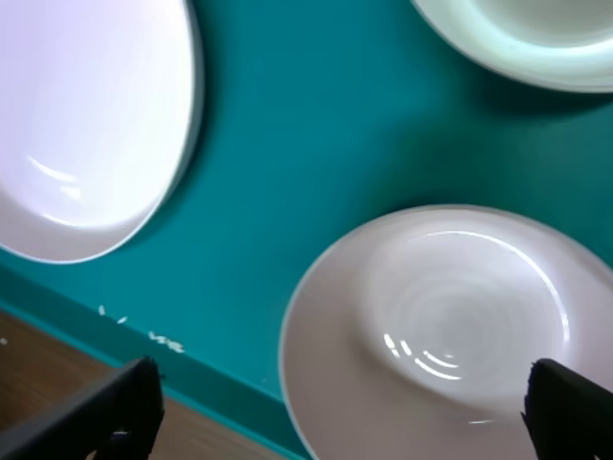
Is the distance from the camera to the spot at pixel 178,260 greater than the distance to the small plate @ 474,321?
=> Yes.
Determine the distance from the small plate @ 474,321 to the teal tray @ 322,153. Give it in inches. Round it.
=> About 4 inches.
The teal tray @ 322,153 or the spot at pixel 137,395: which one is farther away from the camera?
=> The teal tray @ 322,153.
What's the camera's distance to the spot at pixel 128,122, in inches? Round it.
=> About 8 inches.
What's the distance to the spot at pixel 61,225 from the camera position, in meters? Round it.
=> About 0.24 meters.
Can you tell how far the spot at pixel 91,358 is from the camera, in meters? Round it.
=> About 0.27 meters.
